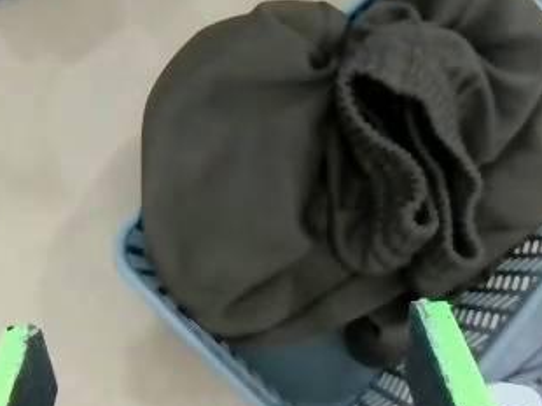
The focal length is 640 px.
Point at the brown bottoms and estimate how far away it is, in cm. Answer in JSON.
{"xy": [347, 160], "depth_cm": 37.8}
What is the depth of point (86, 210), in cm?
48.2
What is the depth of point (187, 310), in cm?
39.2
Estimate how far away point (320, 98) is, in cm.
35.8
